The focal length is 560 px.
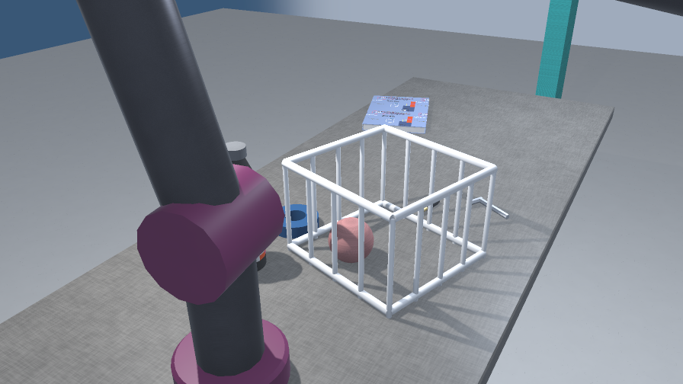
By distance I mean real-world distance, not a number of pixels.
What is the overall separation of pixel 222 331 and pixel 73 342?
229mm

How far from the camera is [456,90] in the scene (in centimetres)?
143.9

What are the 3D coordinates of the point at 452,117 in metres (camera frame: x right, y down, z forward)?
(0.249, -0.167, 1.260)

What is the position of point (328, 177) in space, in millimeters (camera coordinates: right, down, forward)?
(-22, -25, 993)

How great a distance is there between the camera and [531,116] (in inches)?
49.58

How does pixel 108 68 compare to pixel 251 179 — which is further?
pixel 251 179

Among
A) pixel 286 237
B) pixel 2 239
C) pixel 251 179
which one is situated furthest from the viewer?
pixel 2 239

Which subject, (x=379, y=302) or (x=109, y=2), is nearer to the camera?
(x=109, y=2)

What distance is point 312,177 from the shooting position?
26.93 inches

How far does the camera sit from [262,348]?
1.832ft

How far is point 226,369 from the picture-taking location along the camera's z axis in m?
0.532

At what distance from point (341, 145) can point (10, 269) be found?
1.735 metres

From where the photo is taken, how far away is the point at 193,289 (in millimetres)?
471

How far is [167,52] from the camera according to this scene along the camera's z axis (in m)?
0.419

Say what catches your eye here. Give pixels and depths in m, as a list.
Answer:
- book (398, 113): 1.241 m
- ball (351, 240): 0.724 m
- hex key (494, 208): 0.878 m

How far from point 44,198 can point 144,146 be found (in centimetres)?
234.4

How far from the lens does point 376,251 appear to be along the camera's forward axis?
0.784 m

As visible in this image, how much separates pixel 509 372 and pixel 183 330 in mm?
1159
